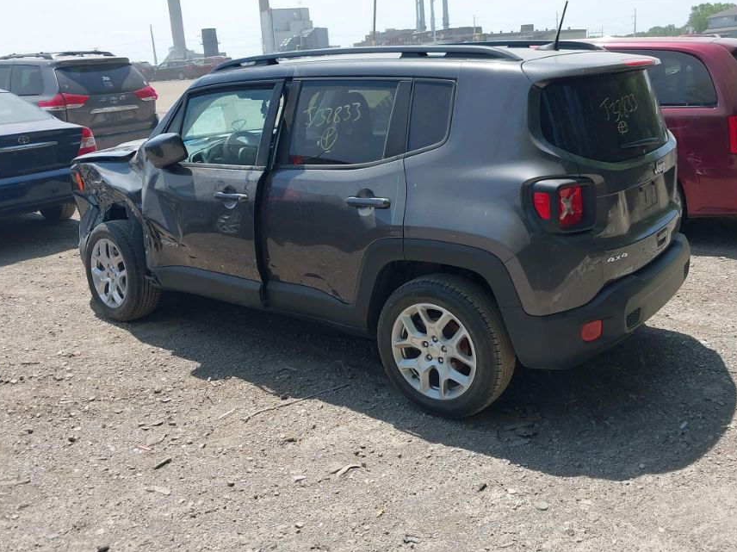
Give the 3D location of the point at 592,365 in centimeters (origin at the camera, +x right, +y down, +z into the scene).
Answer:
(131, 52, 460)

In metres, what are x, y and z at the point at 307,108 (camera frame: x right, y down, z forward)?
(-0.34, -0.95, 4.45)

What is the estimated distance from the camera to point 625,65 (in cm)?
396

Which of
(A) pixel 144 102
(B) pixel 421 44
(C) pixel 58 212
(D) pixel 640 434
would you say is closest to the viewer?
(D) pixel 640 434

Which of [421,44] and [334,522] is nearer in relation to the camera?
[334,522]

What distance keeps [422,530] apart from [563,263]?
4.29 ft

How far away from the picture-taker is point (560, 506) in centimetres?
328

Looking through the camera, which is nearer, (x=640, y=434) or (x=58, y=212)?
(x=640, y=434)

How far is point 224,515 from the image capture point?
336 cm

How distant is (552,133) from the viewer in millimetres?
3614

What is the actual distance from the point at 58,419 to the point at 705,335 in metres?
3.86

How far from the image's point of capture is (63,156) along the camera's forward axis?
27.4 feet

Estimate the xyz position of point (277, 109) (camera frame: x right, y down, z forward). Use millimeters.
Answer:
(-524, -959, 4562)

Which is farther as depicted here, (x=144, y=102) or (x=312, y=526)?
(x=144, y=102)

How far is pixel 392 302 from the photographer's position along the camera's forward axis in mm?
4021

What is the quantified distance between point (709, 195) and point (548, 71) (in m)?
3.48

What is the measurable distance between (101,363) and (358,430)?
196 centimetres

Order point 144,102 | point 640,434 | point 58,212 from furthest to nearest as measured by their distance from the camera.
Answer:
point 144,102 → point 58,212 → point 640,434

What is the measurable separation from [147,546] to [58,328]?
2.98 meters

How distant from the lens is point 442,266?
3.98 m

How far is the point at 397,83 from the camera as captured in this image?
13.3 ft

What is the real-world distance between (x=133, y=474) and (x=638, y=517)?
226 cm

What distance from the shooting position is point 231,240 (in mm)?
4758
